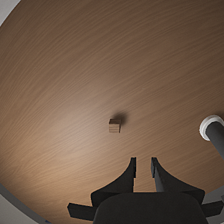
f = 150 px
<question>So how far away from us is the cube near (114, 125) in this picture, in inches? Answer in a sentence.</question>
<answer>Along the camera's viewing axis, the cube near (114, 125) is 16.4 inches out.</answer>
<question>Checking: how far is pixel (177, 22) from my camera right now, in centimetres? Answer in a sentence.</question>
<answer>The distance from the camera to pixel (177, 22) is 30.7 centimetres.</answer>
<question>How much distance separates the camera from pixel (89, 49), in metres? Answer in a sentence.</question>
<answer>The distance between the lens and pixel (89, 49) is 0.370 metres.</answer>
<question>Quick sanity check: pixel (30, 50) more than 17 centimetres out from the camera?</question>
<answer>yes</answer>
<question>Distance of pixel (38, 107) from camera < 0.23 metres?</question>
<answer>no</answer>
